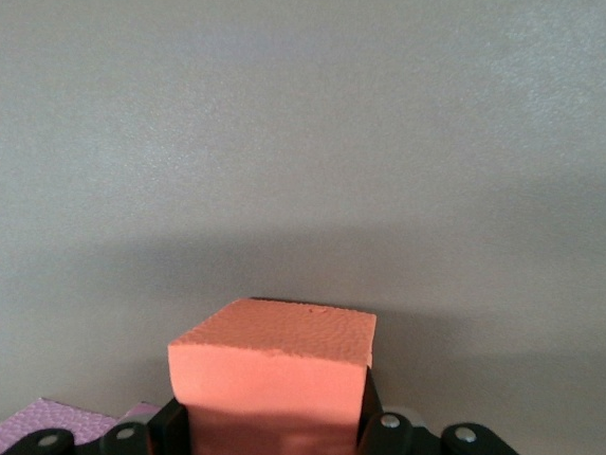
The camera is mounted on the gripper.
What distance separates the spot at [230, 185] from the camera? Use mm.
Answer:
177
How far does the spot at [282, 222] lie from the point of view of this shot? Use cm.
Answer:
17.3
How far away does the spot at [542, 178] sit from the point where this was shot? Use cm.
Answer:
14.9
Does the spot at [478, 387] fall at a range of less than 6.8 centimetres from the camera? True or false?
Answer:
False
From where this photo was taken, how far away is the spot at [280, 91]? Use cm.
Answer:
16.7
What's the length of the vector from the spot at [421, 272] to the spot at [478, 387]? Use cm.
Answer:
5.4
